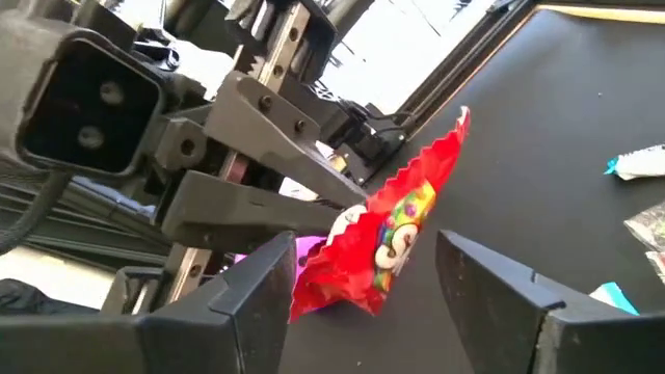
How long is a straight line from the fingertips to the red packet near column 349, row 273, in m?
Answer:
0.012
